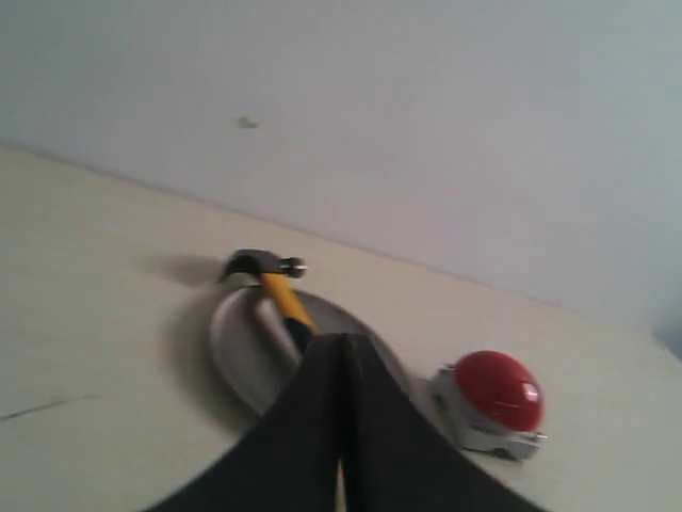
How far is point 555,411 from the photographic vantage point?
2.052 ft

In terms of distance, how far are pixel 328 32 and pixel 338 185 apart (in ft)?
0.641

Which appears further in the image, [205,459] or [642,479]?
[642,479]

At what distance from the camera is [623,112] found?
739mm

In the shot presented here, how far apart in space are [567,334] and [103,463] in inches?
28.87

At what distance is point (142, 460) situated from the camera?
33.8 centimetres

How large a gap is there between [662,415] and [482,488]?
2.785ft

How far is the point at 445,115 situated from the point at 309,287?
11.20 inches

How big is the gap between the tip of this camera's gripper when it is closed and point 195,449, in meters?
0.286

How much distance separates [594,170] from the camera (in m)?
0.782

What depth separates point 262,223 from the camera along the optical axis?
695mm

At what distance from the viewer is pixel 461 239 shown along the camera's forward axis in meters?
0.801

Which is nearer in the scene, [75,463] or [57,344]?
[75,463]

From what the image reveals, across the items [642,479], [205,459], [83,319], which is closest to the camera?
[205,459]

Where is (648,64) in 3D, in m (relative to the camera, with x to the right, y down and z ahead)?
(0.412, -0.223, 0.706)

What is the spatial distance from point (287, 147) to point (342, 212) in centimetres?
12.7

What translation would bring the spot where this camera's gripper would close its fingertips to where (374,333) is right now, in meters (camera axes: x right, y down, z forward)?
(0.036, 0.076, 0.440)

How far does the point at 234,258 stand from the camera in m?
0.534

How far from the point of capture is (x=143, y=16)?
1.771 ft

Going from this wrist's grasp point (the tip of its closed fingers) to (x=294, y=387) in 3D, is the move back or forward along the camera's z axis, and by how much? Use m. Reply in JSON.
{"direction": "back", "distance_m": 0.029}

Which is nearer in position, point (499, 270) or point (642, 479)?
point (642, 479)

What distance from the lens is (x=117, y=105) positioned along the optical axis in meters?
0.583

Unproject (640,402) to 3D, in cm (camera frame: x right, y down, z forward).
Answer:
(43.0, 24.2, 75.4)

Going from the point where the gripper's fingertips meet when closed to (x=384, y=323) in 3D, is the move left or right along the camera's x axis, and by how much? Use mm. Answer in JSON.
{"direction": "right", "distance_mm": 52}

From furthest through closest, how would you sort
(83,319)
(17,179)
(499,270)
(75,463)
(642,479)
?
(499,270), (642,479), (17,179), (83,319), (75,463)

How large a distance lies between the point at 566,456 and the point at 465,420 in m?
0.153

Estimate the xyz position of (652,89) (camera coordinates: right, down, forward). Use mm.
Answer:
(431, -196, 728)
